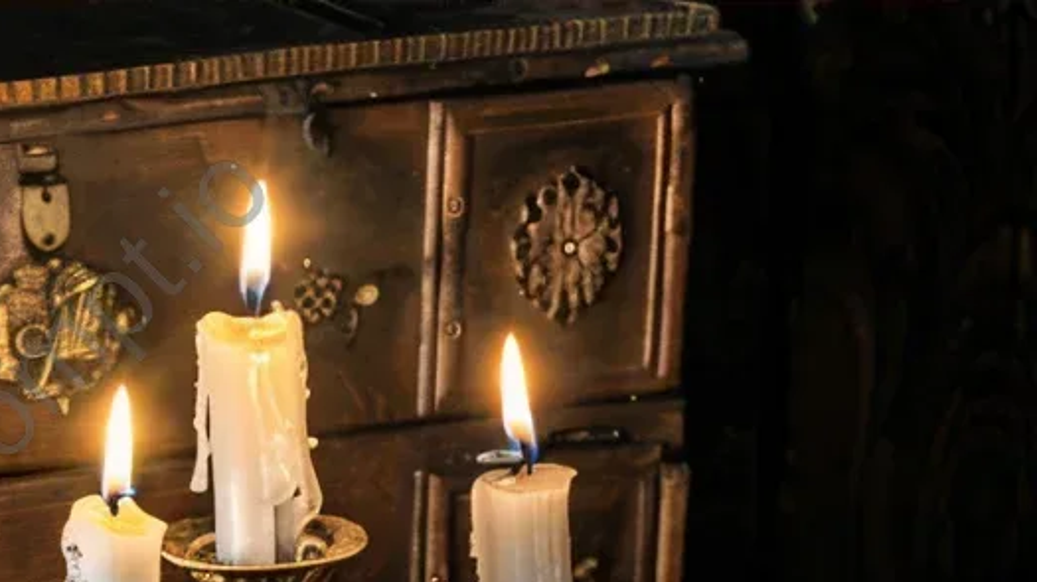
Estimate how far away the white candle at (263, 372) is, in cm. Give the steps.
Edge pixels: (256, 188), (294, 559)
Actual span ≈ 8.7 cm
Span in pixels = √((294 − 256)² + (559 − 188)²) = 373 px
Focal length ≈ 6820 px
Distance from the camera = focal length × actual span ÷ span in pixels = 6820 × 8.7 ÷ 373 = 159.1 cm
